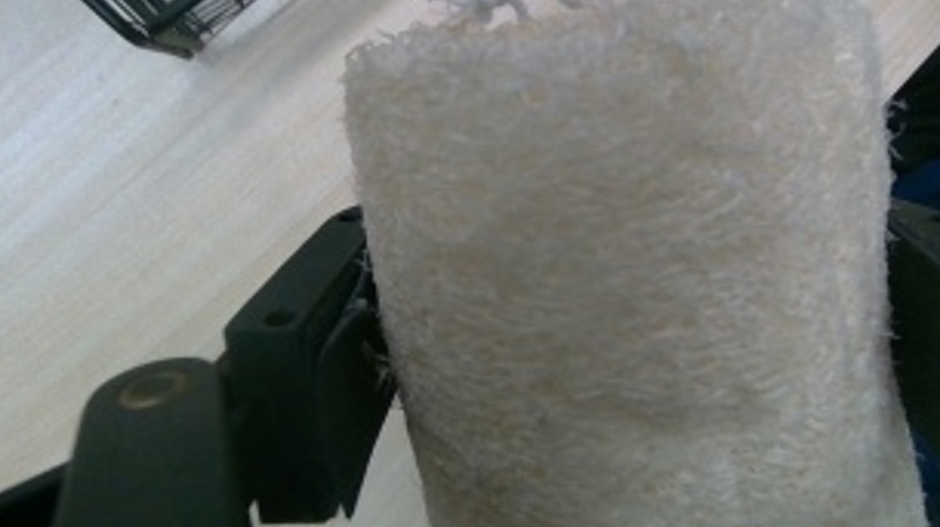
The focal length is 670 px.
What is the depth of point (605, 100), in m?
0.063
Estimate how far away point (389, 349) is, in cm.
7.9
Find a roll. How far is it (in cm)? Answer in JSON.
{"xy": [633, 291], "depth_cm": 6.7}
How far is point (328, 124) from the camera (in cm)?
23.0
